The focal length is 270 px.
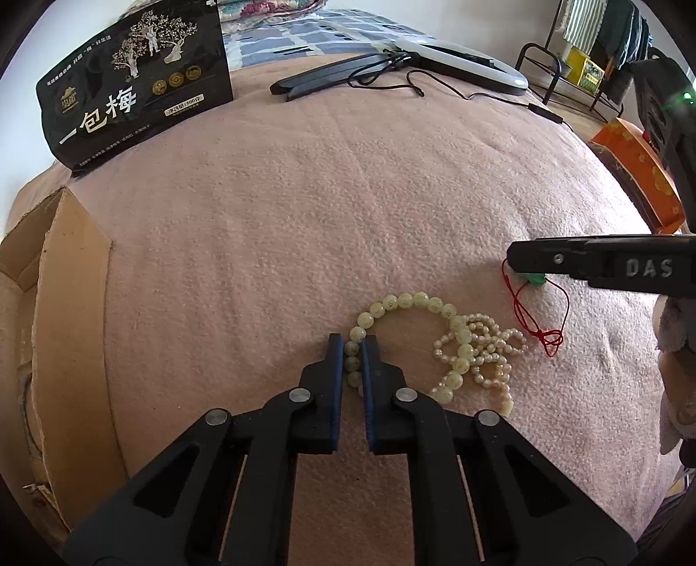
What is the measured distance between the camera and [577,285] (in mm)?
138

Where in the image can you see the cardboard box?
(57, 304)

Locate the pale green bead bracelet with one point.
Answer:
[417,304]

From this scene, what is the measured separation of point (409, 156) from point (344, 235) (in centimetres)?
9.0

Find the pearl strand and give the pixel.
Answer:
(491,348)

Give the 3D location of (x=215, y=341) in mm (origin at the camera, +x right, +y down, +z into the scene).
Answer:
(-64, 32, 115)

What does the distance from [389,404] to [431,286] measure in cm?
7.4

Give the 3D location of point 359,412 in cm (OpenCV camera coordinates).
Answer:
(0.4, 5.9, 10.4)

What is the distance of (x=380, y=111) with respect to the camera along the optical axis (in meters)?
0.217

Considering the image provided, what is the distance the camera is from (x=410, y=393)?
0.077m

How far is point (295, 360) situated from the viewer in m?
0.114

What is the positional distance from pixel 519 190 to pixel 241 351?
0.725 feet

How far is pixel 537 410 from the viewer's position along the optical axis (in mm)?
102

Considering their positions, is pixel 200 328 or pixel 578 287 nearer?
pixel 200 328

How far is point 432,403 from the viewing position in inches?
2.83

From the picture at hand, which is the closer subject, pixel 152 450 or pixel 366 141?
pixel 152 450

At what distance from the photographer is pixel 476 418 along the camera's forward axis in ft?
0.212

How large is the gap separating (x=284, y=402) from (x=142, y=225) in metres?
0.164

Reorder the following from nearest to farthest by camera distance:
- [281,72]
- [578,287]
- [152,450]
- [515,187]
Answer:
1. [152,450]
2. [578,287]
3. [515,187]
4. [281,72]

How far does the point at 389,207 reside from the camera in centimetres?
15.7
